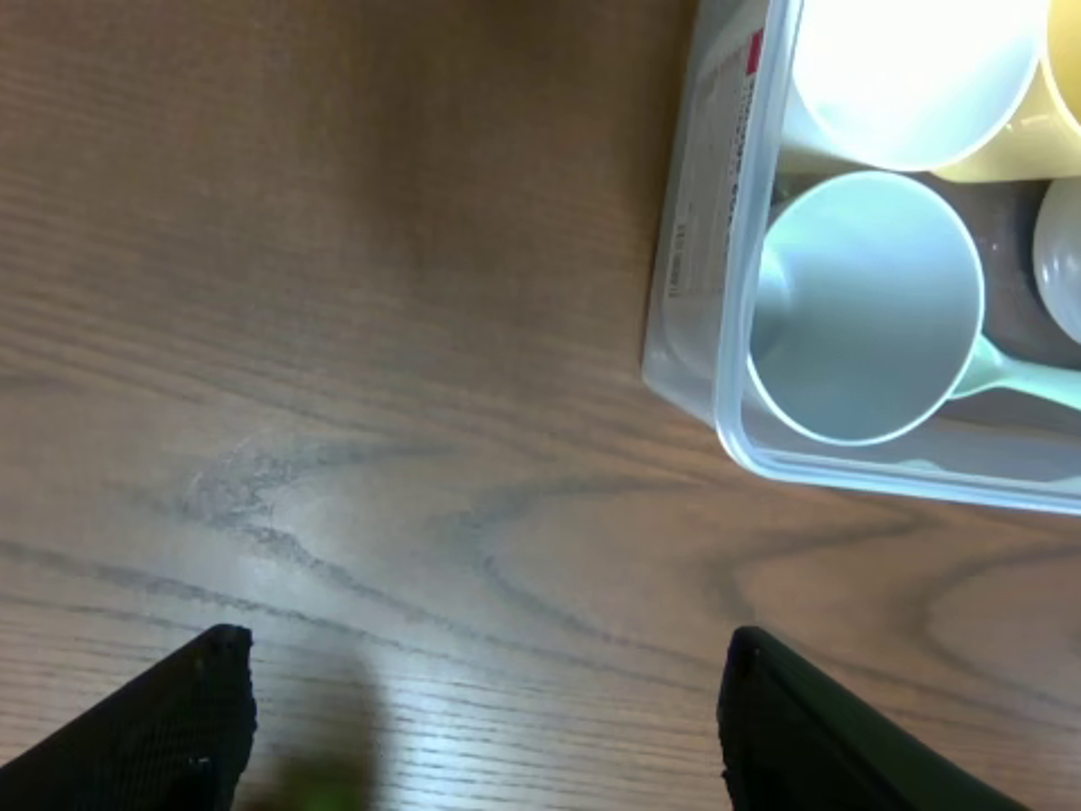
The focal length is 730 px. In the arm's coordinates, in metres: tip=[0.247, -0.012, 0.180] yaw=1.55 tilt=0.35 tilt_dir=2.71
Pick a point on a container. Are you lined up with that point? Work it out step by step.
Container: pixel (1007, 451)
Going straight down, the gripper lands at: (401, 428)
Offset right in the image ≈ 0.259 m
Offset up in the image ≈ -0.014 m
Image right, in the arm's axes = (cos(yaw), sin(yaw)) = (cos(1.55), sin(1.55)) = (0.021, 1.000)
Image up, in the arm's axes = (-sin(yaw), cos(yaw)) = (-1.000, 0.021)
Move = offset right · image right + offset up · image up = 0.259 · (0.021, 1.000) + (-0.014) · (-1.000, 0.021) = (0.019, 0.259) m
Goal = tip + move = (0.247, -0.012) + (0.019, 0.259) = (0.266, 0.247) m
Distance to move = √(0.019² + 0.259²) = 0.260 m
Lined up (within 0.02 m)? 0.260 ≥ 0.02, so no
